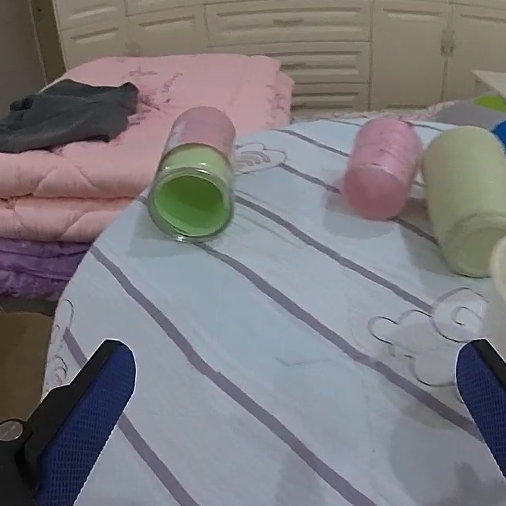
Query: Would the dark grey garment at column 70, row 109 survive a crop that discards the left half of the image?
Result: No
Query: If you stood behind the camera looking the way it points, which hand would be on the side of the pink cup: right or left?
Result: Right
